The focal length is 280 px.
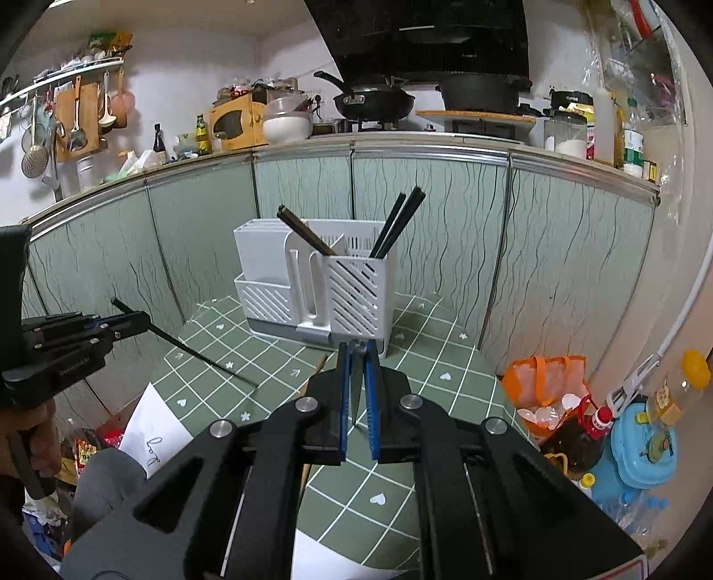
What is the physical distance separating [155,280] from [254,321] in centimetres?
56.2

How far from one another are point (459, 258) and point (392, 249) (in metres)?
0.448

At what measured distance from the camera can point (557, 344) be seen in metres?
0.629

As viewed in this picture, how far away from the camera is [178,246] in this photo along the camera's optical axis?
776 millimetres

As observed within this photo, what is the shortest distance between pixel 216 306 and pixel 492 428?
563 mm

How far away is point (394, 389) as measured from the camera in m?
0.091

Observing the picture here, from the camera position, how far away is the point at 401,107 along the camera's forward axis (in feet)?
2.832

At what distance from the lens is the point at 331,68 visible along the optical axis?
1144 millimetres

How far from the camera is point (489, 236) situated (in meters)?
0.644

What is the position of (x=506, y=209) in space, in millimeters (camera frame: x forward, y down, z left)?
(581, -186, -373)

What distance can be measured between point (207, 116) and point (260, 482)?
1.687 m

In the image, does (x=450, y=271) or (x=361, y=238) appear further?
(x=450, y=271)

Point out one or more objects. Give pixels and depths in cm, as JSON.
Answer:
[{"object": "counter", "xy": [428, 357], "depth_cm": 39.6}]

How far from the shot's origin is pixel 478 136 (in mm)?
615

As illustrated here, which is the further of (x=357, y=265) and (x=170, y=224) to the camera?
(x=170, y=224)

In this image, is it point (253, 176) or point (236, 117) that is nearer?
point (253, 176)

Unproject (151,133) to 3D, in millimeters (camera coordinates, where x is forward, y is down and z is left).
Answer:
(921, -753, 1004)

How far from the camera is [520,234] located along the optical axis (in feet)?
1.915
